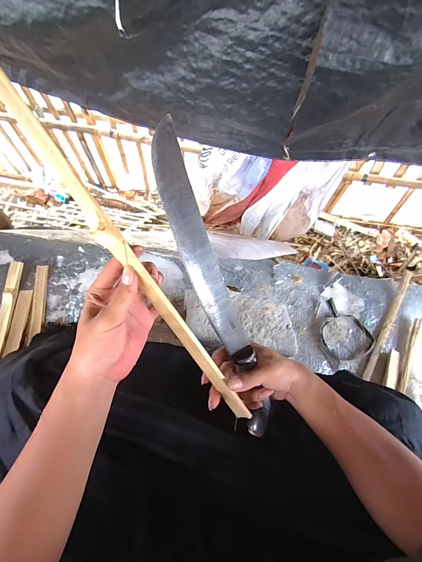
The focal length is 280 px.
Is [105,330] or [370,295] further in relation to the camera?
[370,295]

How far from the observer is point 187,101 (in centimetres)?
84.8

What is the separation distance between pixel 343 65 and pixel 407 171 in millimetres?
704

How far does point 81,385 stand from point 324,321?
22.20 inches

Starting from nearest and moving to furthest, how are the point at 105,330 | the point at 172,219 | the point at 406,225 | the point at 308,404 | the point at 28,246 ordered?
the point at 105,330 → the point at 172,219 → the point at 308,404 → the point at 28,246 → the point at 406,225

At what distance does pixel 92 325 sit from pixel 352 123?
0.922 meters

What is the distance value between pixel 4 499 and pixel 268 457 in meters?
0.300

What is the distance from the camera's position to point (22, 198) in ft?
5.312

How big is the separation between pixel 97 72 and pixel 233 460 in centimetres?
110.6

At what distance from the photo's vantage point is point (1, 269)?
26.77 inches

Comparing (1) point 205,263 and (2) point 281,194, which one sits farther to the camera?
(2) point 281,194

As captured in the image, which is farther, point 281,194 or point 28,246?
point 281,194

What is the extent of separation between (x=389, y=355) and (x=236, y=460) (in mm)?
456

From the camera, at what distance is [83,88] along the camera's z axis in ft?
3.155

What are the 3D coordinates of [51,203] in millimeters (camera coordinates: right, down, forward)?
(-863, -418, 1523)

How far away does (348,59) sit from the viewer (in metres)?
0.611

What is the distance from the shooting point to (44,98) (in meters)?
1.164

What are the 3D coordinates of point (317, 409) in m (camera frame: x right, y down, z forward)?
(0.138, 0.167, 0.365)

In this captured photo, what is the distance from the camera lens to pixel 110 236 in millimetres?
258

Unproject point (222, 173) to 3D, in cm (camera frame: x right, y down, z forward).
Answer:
(4.5, -43.0, 112.3)

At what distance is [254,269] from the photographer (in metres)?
0.749

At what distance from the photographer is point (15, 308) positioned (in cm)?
62.8

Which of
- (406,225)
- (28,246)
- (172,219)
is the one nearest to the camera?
(172,219)
